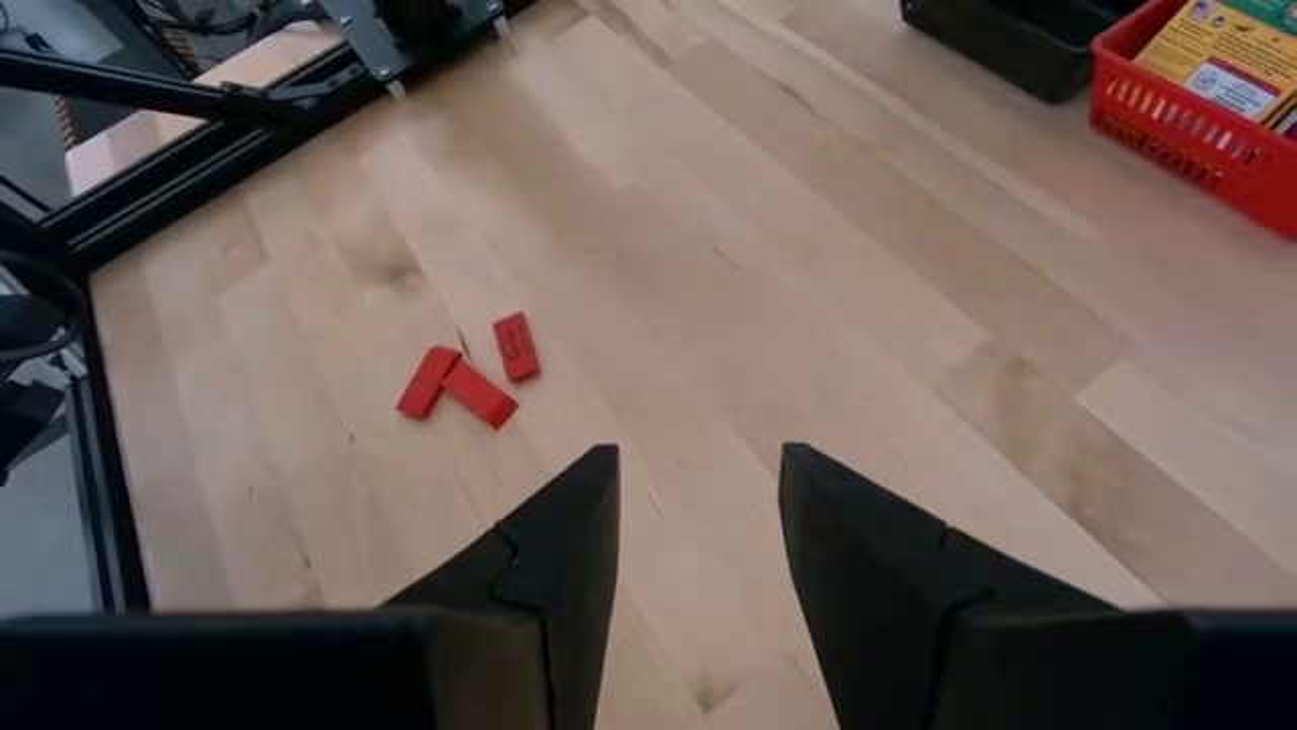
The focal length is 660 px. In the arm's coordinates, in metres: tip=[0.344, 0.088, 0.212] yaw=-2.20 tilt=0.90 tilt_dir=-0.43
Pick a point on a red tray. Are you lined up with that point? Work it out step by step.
Red tray: at (1186, 132)
Going straight down, the gripper lands at: (787, 638)
Error right in the image ≈ 0.239 m
Error up in the image ≈ 0.243 m
Image right, in the arm's axes = (cos(yaw), sin(yaw)) = (cos(-2.20), sin(-2.20)) = (-0.589, -0.808)
Image up, in the arm's axes = (-sin(yaw), cos(yaw)) = (0.808, -0.589)
Move = error right * image right + error up * image up = 0.239 * (-0.589, -0.808) + 0.243 * (0.808, -0.589) = (0.056, -0.336) m
Target = tip + move = (0.344, 0.088) + (0.056, -0.336) = (0.400, -0.248) m
Length of the move = sqrt(0.056^2 + (-0.336)^2) = 0.341 m
Lined up (within 0.02 m)? 0.341 >= 0.02, so no
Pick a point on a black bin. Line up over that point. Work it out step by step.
Black bin: at (1024, 37)
Going straight down, the gripper lands at: (787, 638)
Error right in the image ≈ 0.177 m
Error up in the image ≈ 0.327 m
Image right, in the arm's axes = (cos(yaw), sin(yaw)) = (cos(-2.20), sin(-2.20)) = (-0.589, -0.808)
Image up, in the arm's axes = (-sin(yaw), cos(yaw)) = (0.808, -0.589)
Move = error right * image right + error up * image up = 0.177 * (-0.589, -0.808) + 0.327 * (0.808, -0.589) = (0.160, -0.336) m
Target = tip + move = (0.344, 0.088) + (0.160, -0.336) = (0.504, -0.248) m
Length of the move = sqrt(0.160^2 + (-0.336)^2) = 0.372 m
Already lined up (within 0.02 m)? 0.372 >= 0.02, so no
